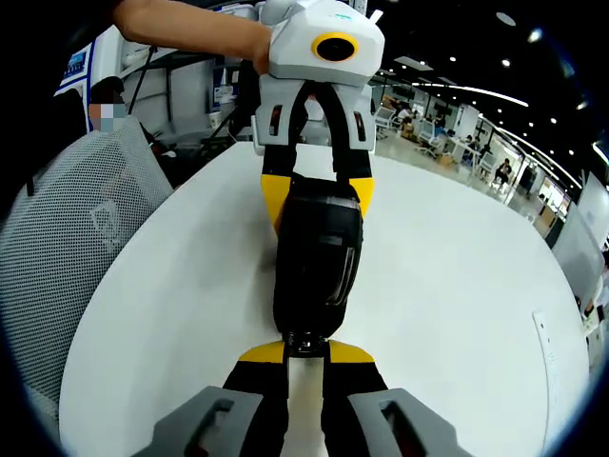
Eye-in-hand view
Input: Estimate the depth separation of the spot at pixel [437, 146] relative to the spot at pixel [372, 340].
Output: 333.7 centimeters
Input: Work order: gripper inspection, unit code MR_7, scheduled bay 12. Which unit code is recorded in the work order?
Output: MR_7
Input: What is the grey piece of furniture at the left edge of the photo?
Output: An office chair
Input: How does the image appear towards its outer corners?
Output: Darkened, with black vignetting
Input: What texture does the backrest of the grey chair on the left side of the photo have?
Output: It has a fine mesh texture.
